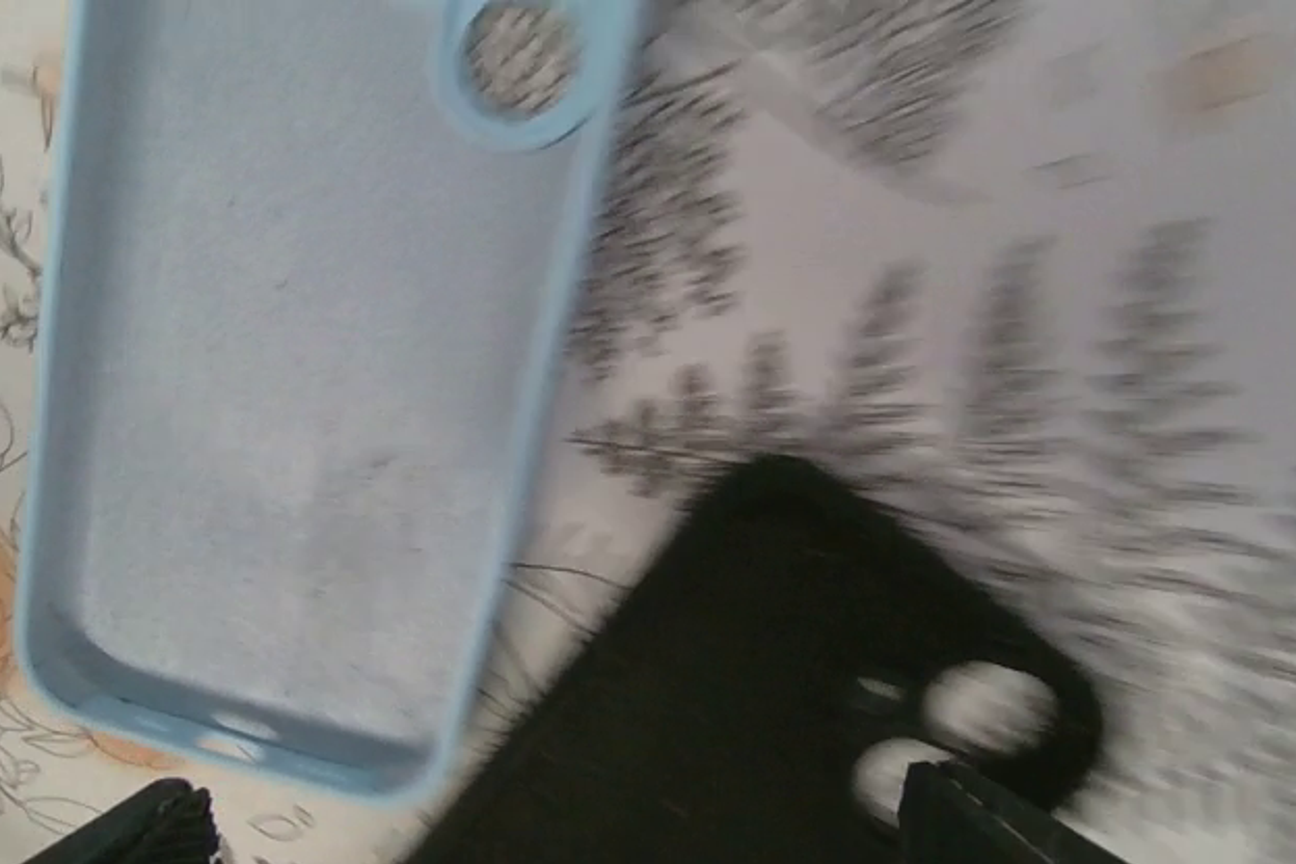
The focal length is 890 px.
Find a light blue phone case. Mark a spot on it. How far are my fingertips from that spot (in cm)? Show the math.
Where the fingertips would meet: at (563, 823), depth ≈ 9.5 cm
Light blue phone case: at (325, 223), depth ≈ 13.5 cm
Forward = object depth - fingertip depth = 13.5 - 9.5 = 4.0 cm
Right of the fingertips ≈ -3.6 cm
Down from the fingertips ≈ -7.7 cm
Distance = √(forward² + right² + down²) = √(4.0² + (-3.6)² + (-7.7)²) = 9.4 cm
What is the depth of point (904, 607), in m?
0.139
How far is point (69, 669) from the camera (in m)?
0.161
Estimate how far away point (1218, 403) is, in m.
0.130
